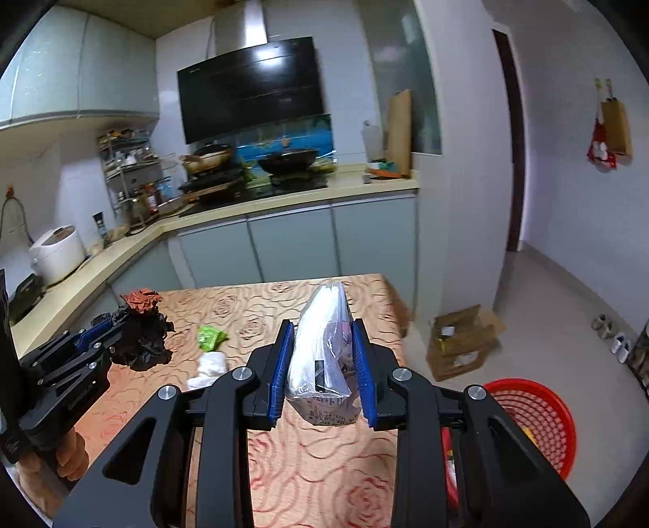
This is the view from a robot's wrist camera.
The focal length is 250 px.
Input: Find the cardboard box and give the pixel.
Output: (x=463, y=345)
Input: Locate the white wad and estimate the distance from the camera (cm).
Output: (x=209, y=368), 32 cm
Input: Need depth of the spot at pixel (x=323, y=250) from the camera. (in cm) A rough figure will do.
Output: Around 110 cm
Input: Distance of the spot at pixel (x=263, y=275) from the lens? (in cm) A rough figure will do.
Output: Around 113 cm
